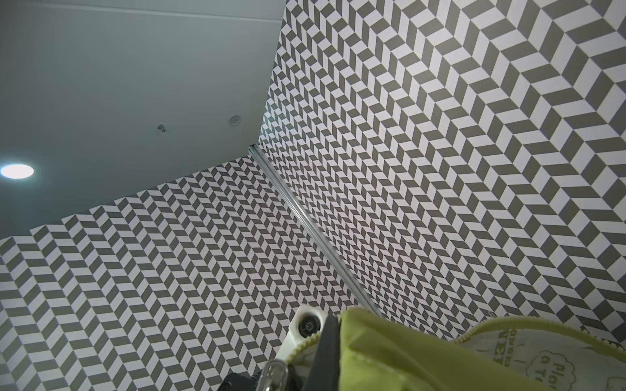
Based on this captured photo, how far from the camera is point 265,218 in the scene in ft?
2.692

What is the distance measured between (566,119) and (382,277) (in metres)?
0.560

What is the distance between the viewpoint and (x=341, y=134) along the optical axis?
0.592m

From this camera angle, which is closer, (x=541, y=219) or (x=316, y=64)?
(x=541, y=219)

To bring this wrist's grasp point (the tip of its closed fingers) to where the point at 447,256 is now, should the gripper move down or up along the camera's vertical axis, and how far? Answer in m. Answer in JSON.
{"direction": "down", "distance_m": 0.076}

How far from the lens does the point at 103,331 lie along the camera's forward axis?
53.0cm

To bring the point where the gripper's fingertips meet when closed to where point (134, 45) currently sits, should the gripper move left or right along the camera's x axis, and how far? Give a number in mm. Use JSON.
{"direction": "left", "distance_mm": 384}

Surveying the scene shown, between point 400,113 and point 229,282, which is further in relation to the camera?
point 229,282

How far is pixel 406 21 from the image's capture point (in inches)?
15.22

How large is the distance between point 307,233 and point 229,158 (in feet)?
1.339

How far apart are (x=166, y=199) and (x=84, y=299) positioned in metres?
0.305

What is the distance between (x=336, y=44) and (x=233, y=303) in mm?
712

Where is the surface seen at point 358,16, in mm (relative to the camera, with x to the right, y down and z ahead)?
(61, -345, 435)

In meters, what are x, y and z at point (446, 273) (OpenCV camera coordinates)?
(0.299, 0.172, 0.550)

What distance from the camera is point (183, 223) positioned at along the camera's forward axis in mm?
709

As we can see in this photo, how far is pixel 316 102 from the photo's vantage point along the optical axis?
1.983 feet

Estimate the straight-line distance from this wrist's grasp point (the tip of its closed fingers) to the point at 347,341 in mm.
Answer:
20

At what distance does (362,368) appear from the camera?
0.067 metres

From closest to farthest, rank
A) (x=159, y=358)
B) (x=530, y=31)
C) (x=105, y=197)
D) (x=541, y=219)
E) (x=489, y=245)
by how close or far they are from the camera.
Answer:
1. (x=530, y=31)
2. (x=541, y=219)
3. (x=489, y=245)
4. (x=159, y=358)
5. (x=105, y=197)

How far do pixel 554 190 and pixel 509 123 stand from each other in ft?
0.402

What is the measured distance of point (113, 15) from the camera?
0.389 meters

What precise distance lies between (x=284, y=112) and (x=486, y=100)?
552 millimetres

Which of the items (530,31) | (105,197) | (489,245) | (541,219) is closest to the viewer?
(530,31)

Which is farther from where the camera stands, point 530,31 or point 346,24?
point 346,24

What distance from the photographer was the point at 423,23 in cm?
37.2

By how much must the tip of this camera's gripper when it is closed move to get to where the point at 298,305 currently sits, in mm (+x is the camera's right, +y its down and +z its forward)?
(-94, 274, 627)

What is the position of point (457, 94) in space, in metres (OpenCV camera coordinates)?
(0.228, -0.174, 0.382)
